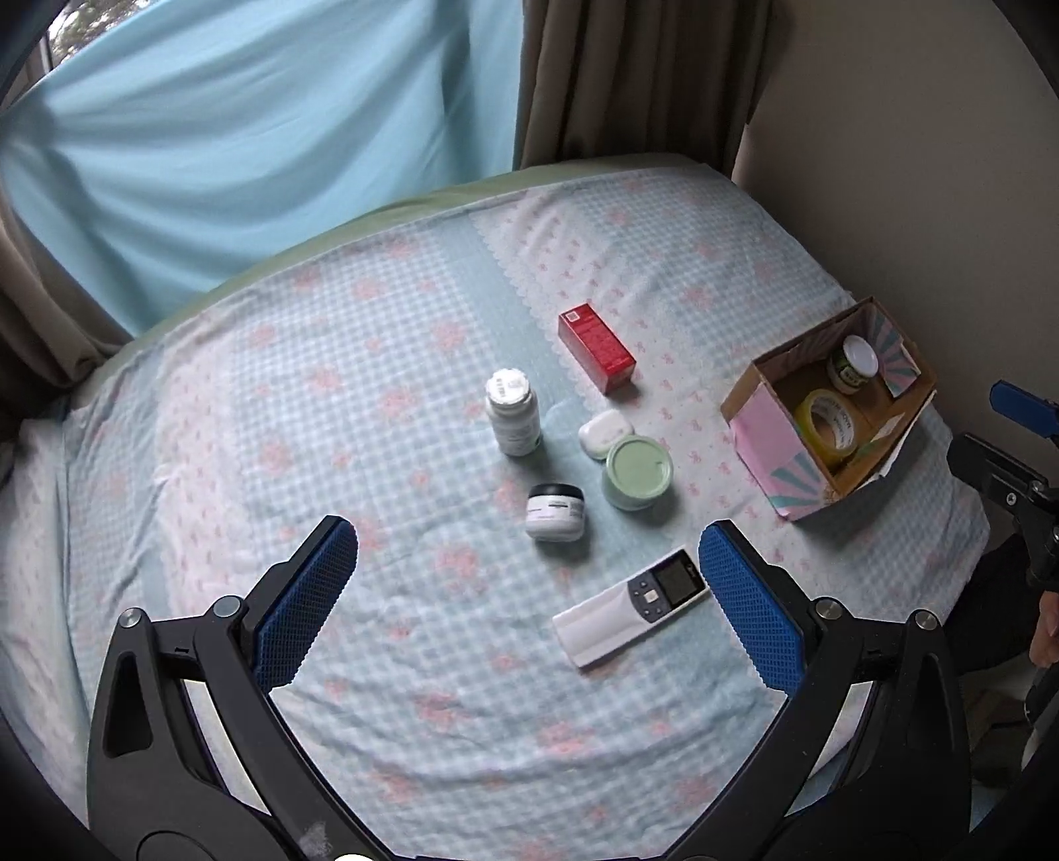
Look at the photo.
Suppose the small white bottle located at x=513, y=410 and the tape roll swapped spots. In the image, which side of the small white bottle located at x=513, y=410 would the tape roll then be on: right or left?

Left.

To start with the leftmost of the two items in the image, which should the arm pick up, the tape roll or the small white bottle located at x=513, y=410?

The small white bottle.

